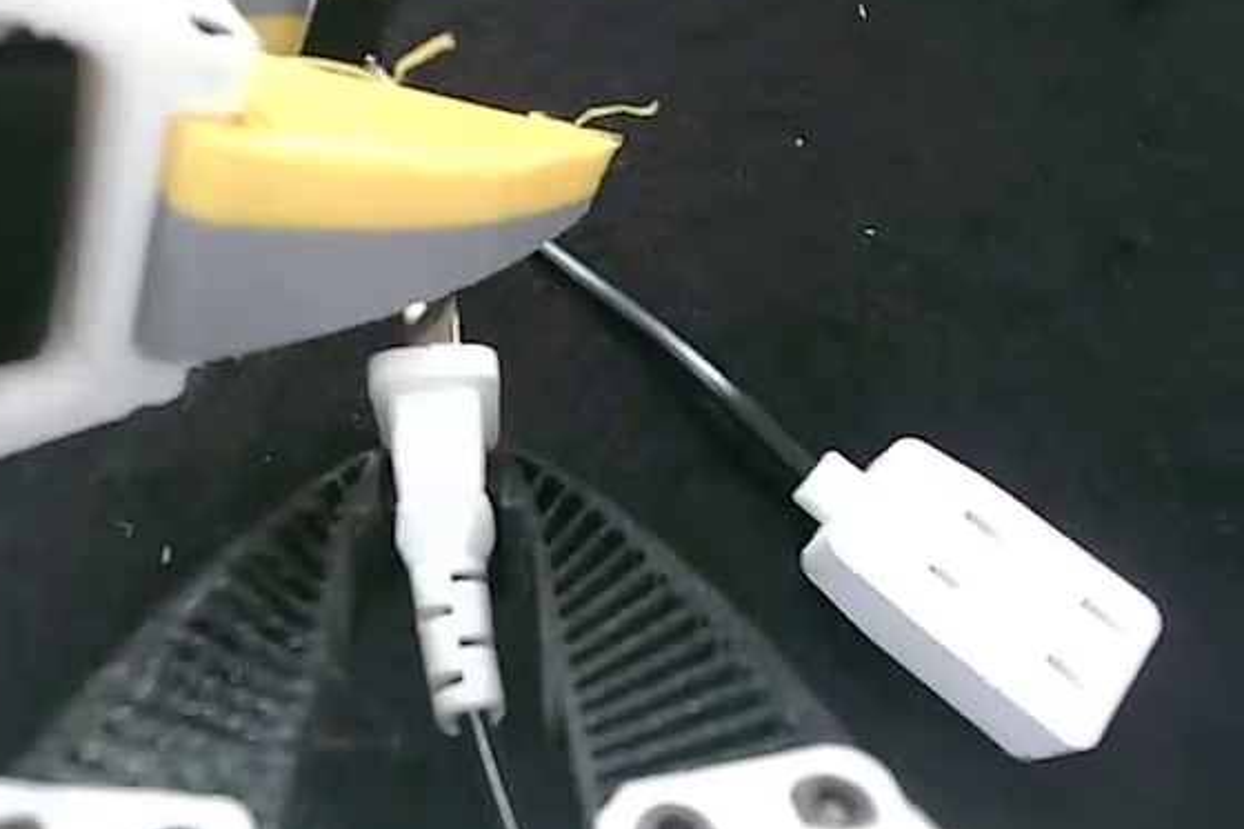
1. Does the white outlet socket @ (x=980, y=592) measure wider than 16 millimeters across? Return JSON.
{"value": true}
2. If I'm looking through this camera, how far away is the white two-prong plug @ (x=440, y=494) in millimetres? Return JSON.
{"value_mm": 115}
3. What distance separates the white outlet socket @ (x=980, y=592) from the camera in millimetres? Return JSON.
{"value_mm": 158}
